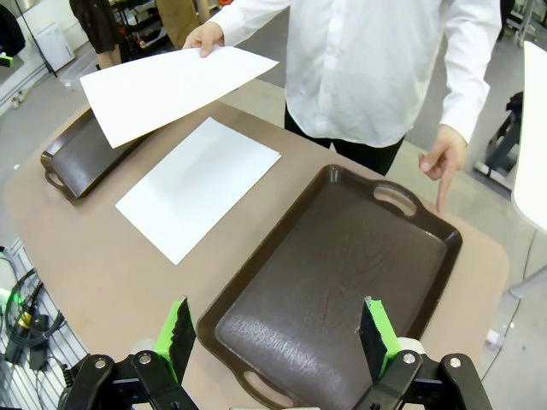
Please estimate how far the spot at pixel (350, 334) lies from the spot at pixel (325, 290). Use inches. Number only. 3.1
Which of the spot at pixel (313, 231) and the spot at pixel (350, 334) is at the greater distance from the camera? spot at pixel (313, 231)
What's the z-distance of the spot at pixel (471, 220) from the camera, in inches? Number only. 57.4
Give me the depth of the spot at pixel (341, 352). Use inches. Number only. 16.2
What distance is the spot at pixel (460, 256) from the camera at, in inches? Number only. 18.4
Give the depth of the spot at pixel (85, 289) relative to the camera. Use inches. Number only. 19.8
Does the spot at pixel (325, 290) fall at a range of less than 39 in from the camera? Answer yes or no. yes
